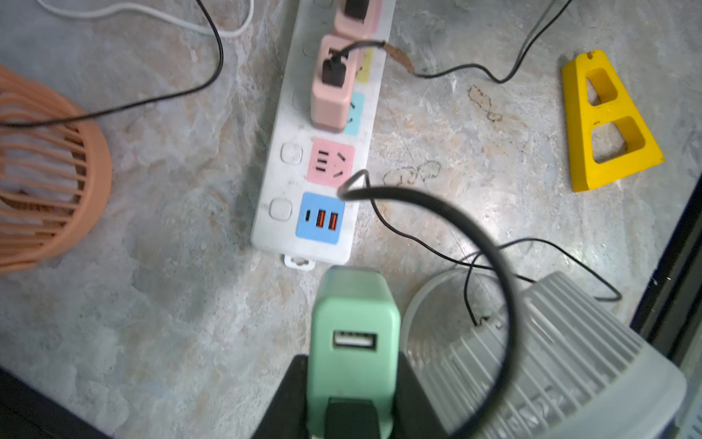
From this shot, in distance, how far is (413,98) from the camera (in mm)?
242

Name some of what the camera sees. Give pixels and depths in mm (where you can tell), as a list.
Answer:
- orange fan (42,169)
- pink socket (331,162): 198 mm
- black cord (499,266)
- power strip (282,180): 192 mm

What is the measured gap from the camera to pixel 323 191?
7.73 inches

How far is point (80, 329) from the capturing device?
0.194 m

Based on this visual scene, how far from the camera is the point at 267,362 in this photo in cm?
21.1

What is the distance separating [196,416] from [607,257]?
0.412 meters

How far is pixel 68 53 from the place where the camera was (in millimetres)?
201

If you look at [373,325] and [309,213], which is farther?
[309,213]

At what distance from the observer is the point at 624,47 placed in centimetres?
28.2

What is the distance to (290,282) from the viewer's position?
0.217 m

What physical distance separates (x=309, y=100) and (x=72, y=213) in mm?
192

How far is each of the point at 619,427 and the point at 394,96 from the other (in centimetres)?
24.1

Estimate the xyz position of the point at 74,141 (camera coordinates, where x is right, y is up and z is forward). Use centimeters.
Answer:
(-20.1, 5.3, 18.0)

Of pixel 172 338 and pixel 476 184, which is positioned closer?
pixel 172 338

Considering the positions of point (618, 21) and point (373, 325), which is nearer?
point (373, 325)

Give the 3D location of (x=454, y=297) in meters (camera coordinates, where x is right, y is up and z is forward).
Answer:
(0.097, -0.068, 0.234)

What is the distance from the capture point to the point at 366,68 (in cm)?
20.6

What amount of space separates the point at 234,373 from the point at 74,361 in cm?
12.1
